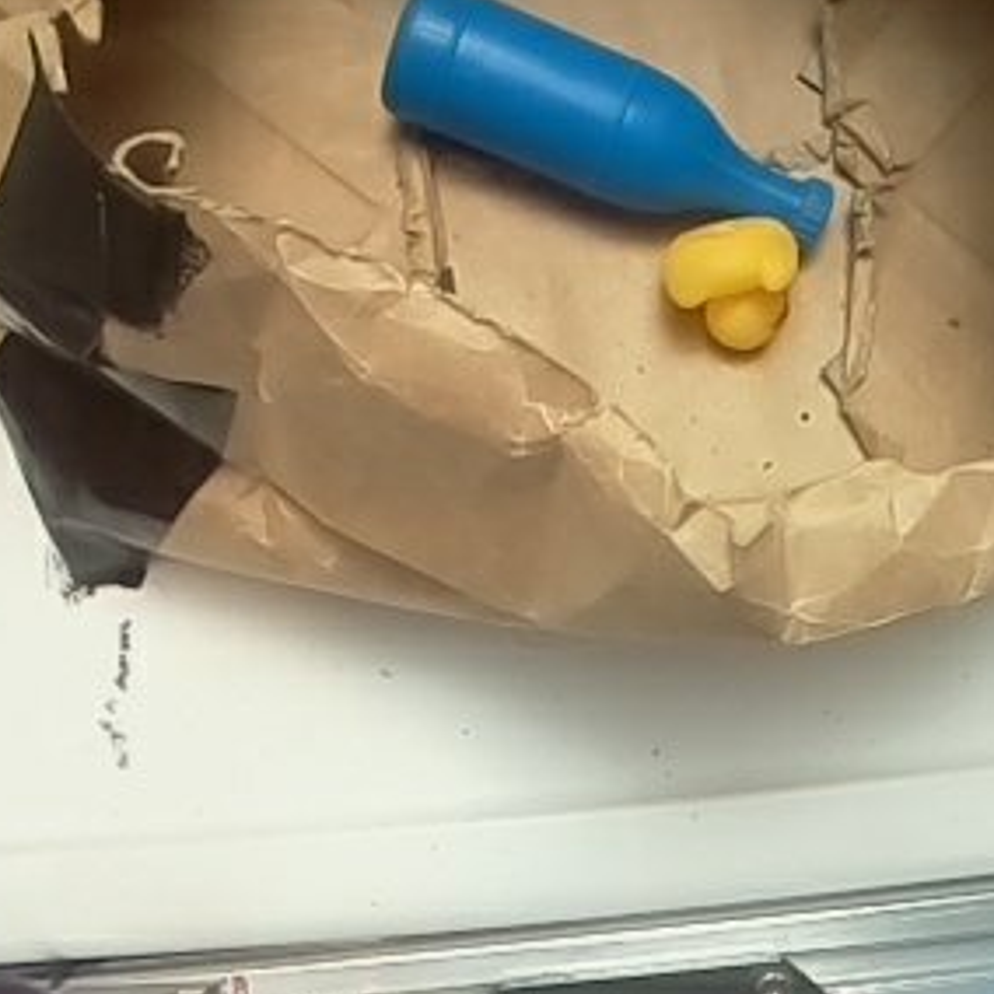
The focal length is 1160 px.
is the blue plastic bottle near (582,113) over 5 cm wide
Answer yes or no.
no
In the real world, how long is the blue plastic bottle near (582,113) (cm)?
It's about 11.2 cm long.
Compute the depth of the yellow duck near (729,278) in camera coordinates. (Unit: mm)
Roughly 271 mm from the viewpoint.
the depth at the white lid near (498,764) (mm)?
Maybe 280 mm.
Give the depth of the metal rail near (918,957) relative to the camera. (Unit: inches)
The depth is 10.9 in.
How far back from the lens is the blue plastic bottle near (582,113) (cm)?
26.7 cm or so.
